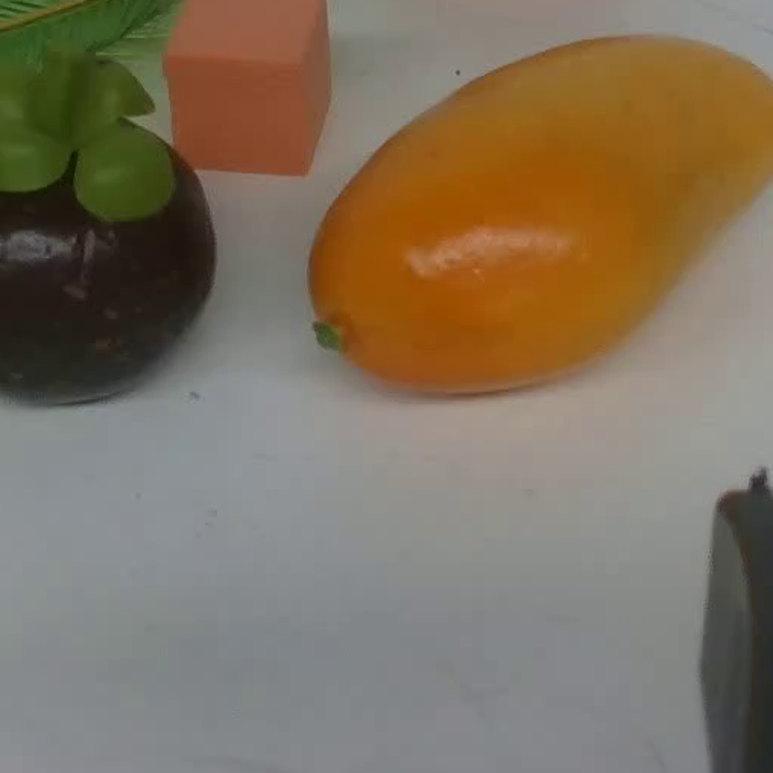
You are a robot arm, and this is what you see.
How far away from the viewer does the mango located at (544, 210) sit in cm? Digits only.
28.0
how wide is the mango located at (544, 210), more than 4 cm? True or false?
True.
